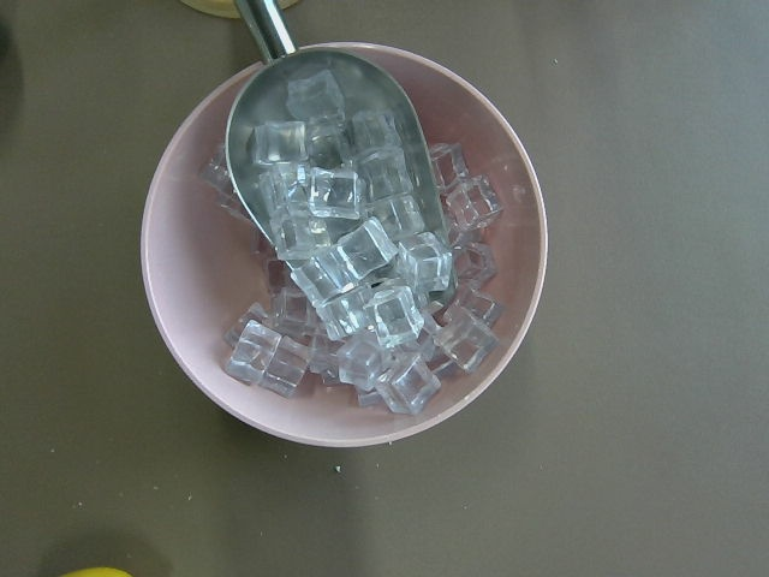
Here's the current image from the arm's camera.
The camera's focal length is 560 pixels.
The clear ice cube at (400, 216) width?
2.1 cm
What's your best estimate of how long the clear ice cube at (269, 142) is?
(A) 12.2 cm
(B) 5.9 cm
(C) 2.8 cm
C
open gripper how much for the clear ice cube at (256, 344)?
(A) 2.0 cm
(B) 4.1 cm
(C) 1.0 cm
A
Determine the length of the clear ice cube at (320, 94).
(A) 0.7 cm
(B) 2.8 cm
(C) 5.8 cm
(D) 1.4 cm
B
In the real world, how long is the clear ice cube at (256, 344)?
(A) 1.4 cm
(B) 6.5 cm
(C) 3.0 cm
C
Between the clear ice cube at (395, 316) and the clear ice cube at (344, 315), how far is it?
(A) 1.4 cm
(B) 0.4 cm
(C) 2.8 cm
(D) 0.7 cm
C
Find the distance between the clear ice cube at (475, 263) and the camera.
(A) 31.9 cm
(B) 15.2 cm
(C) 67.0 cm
A
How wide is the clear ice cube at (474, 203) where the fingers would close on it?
2.5 cm
